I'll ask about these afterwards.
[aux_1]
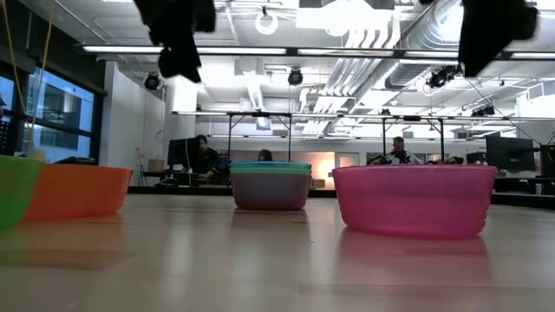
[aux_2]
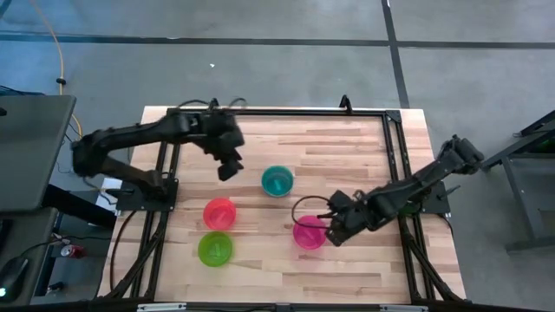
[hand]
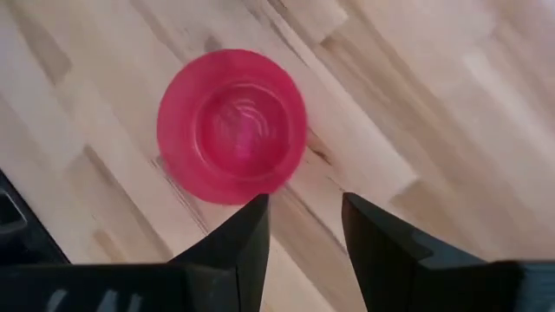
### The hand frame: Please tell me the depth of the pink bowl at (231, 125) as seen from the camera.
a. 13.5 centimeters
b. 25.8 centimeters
b

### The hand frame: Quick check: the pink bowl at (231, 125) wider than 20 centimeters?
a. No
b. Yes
a

